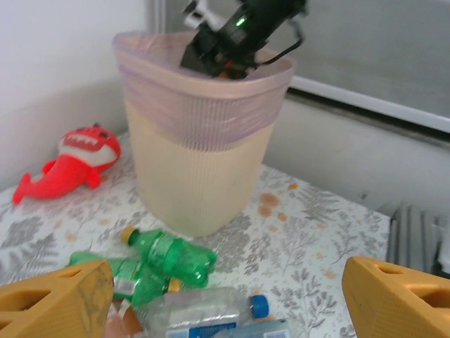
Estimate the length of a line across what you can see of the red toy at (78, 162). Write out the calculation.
Actual span: about 18.9 cm
Edge pixels: (41, 199), (110, 132)
Apparent span = sqrt((110 - 41)^2 + (199 - 132)^2) = 96 px
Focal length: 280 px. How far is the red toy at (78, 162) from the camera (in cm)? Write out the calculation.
Distance = focal length * actual span / apparent span = 280 * 18.9 / 96 = 55.1 cm
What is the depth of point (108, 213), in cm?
53.6
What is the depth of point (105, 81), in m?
0.73
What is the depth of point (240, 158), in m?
0.44
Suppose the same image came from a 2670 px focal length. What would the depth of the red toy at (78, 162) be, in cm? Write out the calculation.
Distance = focal length * actual span / apparent span = 2670 * 18.9 / 96 = 525.7 cm
